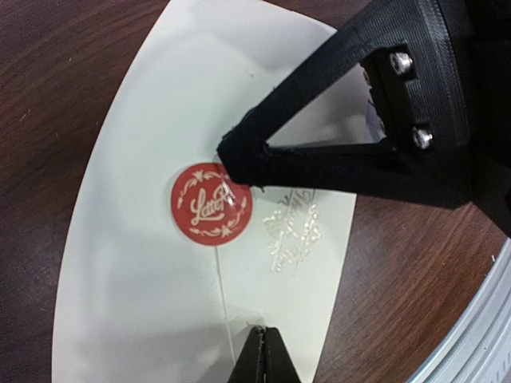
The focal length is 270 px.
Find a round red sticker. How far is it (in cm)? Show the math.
Position in the image: (211, 207)
Edge pixels: (178, 178), (241, 232)
Size in pixels = √((241 - 178)² + (232 - 178)²) = 83 px
True size ≈ 3.0 cm
Distance from the camera = focal length × true size / size in pixels = 270 × 3.0 / 83 = 9.8 cm
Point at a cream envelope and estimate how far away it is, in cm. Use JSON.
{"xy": [156, 306], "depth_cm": 8.8}
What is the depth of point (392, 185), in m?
0.073
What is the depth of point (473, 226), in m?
0.143
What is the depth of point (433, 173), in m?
0.065
